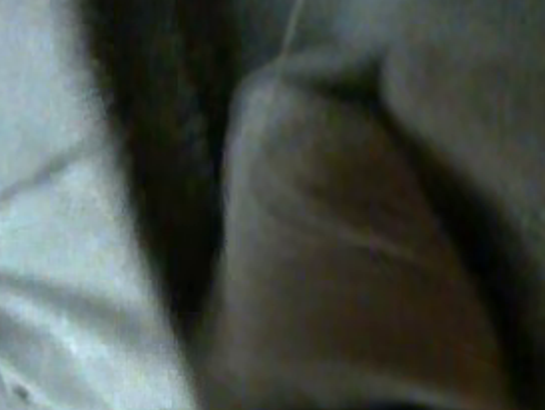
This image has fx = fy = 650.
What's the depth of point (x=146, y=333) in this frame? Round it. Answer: 21 cm
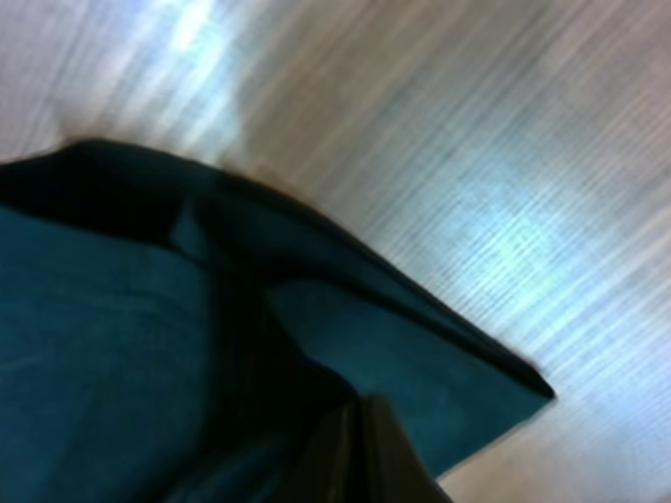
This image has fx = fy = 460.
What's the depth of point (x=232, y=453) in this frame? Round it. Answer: 21 cm
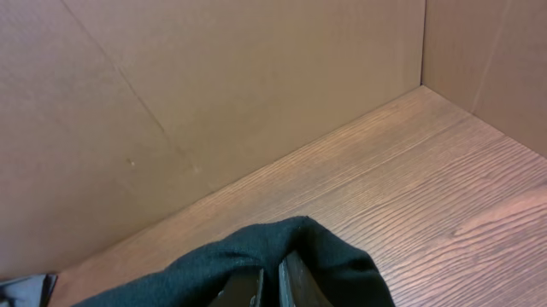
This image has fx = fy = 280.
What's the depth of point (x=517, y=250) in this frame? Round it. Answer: 47 cm
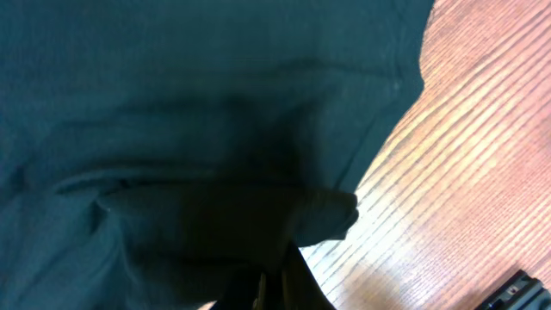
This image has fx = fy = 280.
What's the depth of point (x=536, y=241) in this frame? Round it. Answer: 28 cm
